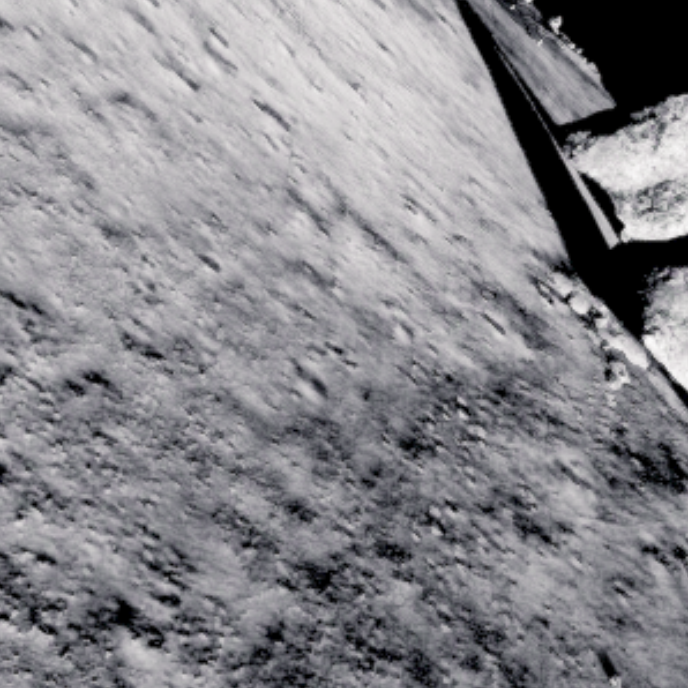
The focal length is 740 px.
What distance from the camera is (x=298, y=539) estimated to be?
38.3 feet

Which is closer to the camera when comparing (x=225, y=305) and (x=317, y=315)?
(x=225, y=305)

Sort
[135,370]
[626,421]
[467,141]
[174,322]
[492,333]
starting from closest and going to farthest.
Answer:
[135,370]
[174,322]
[492,333]
[626,421]
[467,141]

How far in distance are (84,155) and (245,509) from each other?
20.2 ft

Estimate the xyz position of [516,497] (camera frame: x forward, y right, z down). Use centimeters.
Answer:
(1746, 350, 317)

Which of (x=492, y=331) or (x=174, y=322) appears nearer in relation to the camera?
(x=174, y=322)

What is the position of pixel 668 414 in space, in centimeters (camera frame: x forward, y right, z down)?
(2759, 1043, 209)

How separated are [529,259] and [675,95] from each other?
18.2 metres

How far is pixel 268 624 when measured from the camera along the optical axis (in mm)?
10377

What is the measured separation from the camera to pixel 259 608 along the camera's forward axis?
1038 cm

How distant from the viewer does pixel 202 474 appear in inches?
419

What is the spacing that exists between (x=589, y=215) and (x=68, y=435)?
3096 centimetres

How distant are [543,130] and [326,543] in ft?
101

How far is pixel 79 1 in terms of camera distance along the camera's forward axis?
41.9ft

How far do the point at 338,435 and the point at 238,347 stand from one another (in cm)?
246

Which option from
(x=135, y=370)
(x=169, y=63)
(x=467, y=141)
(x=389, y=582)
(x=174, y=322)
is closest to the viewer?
(x=135, y=370)

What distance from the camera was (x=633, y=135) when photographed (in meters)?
37.9

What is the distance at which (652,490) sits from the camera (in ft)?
75.7

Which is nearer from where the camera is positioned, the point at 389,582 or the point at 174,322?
the point at 174,322

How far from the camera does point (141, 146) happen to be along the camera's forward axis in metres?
12.8

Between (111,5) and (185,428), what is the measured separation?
344 inches

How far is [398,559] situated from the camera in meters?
13.3

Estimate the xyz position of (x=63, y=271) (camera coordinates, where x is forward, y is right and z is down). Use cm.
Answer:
(1012, -406, -104)
